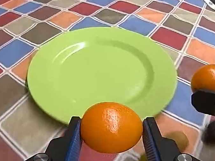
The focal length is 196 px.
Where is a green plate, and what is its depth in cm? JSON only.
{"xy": [101, 47], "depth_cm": 34.1}
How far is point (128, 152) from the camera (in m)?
0.205
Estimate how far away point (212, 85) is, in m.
0.140
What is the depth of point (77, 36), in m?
0.345
